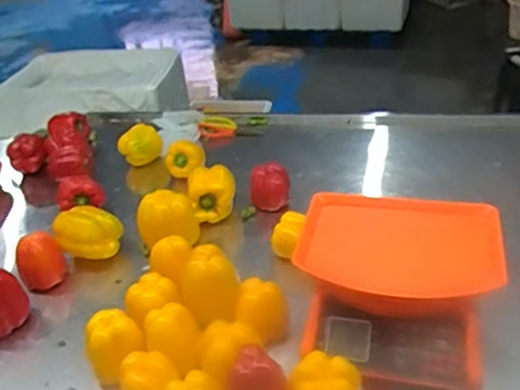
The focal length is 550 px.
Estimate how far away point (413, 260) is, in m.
0.785
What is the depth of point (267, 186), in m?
1.071
